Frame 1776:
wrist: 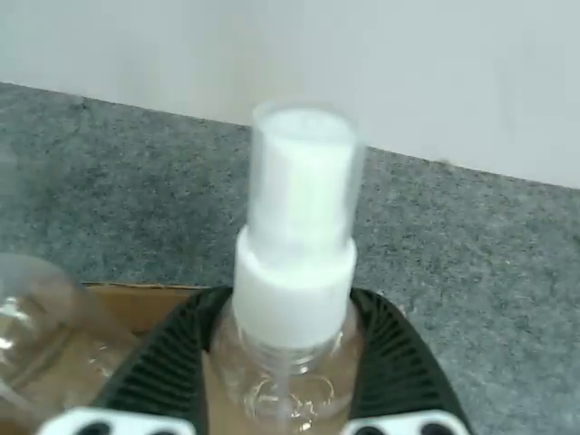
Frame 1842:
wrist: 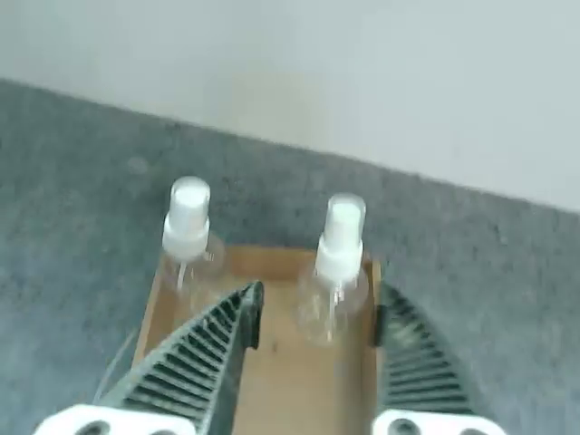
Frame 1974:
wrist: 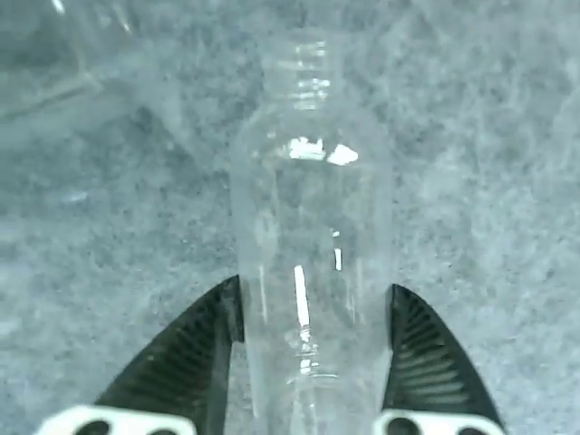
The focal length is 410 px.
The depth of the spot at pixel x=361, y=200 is 122 mm.
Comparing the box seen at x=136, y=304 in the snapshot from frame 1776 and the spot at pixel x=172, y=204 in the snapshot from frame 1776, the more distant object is the spot at pixel x=172, y=204 in the snapshot from frame 1776.
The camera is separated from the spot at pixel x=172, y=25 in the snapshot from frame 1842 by 308 mm.
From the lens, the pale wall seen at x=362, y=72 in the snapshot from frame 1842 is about 296 mm away.
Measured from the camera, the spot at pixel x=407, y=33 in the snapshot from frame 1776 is 189 mm away.
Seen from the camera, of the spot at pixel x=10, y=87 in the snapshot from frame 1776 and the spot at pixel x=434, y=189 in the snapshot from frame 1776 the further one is the spot at pixel x=10, y=87 in the snapshot from frame 1776.
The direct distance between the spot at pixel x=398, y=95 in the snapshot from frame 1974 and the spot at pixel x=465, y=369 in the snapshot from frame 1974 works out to 77 mm.
